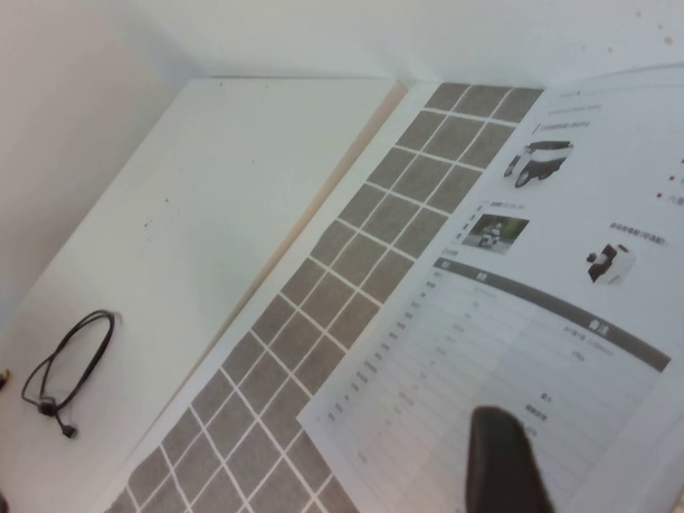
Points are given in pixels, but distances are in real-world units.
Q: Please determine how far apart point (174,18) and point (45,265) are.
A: ~47.2 cm
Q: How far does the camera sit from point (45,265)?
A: ~108.6 cm
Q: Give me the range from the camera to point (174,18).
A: ~84.6 cm
